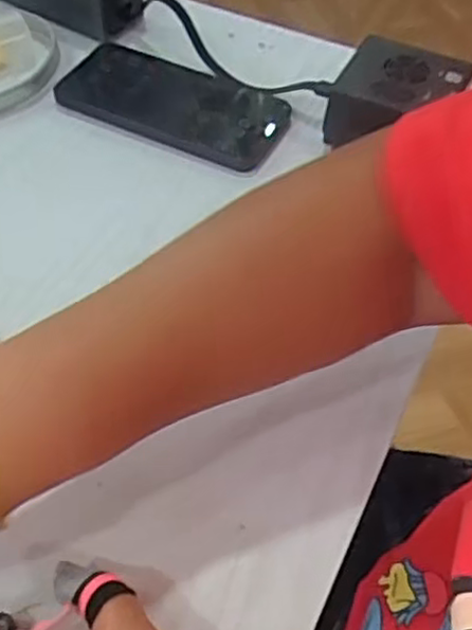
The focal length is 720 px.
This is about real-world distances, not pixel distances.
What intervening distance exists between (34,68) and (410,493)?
421 millimetres

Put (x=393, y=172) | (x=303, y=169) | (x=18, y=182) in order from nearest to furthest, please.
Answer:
(x=393, y=172) < (x=303, y=169) < (x=18, y=182)

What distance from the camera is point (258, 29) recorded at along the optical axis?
1.928 ft

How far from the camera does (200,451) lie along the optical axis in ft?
1.163

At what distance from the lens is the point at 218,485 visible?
0.343 meters

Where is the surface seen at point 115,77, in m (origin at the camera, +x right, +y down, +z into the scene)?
(-0.087, -0.171, 0.525)

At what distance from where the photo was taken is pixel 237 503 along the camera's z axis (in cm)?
33.7

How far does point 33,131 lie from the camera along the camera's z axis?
19.65 inches

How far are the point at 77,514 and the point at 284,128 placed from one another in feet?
1.022

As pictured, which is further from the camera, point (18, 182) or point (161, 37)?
point (161, 37)

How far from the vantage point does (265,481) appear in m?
0.346

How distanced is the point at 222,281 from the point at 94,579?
128 millimetres

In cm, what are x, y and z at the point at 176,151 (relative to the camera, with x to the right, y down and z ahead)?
(-4.0, -10.9, 48.6)

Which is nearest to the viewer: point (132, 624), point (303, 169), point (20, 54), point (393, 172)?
point (132, 624)

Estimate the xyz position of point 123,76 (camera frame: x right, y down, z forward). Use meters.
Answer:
(-0.082, -0.172, 0.525)

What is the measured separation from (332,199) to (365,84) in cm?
20.7

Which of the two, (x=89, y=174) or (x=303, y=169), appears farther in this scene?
(x=89, y=174)

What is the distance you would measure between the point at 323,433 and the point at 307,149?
0.745ft

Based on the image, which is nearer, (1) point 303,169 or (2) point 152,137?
(1) point 303,169

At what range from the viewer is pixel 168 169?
1.591 feet

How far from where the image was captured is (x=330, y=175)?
0.317m

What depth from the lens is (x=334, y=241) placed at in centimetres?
29.1

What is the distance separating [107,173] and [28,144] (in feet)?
0.198
